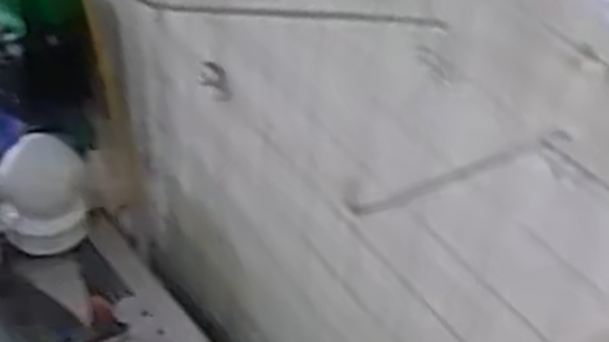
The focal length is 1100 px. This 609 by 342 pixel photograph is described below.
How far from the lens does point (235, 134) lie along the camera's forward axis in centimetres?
84.7

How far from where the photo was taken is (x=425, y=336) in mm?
701

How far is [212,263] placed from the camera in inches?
40.00

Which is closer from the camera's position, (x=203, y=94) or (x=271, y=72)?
(x=271, y=72)

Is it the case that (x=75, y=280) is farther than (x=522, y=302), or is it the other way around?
(x=75, y=280)

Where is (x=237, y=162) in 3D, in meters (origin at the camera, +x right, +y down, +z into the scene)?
(-0.053, -0.007, 0.877)

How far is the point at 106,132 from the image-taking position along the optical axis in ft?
3.400

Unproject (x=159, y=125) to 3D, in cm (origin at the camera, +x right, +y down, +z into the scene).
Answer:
(-12.8, -4.1, 97.1)

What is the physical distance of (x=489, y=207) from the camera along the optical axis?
0.622 meters

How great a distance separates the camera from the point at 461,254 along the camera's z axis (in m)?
0.638

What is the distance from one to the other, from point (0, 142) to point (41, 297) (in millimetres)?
148

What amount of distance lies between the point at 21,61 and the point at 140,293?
0.795 feet

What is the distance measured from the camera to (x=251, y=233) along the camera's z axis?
2.974 ft

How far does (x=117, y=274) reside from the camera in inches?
38.01

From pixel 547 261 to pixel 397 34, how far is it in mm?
146

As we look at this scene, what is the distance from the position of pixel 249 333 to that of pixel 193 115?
208mm

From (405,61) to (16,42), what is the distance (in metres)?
0.455

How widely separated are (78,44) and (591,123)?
55.7 cm

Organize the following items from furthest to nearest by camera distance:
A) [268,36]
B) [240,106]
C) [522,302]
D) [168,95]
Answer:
[168,95] → [240,106] → [268,36] → [522,302]

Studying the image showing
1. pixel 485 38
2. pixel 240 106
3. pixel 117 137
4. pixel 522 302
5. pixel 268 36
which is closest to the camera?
pixel 485 38

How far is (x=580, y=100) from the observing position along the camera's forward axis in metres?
0.526

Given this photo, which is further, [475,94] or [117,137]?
[117,137]

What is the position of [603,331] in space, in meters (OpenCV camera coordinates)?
(0.153, 0.083, 0.566)
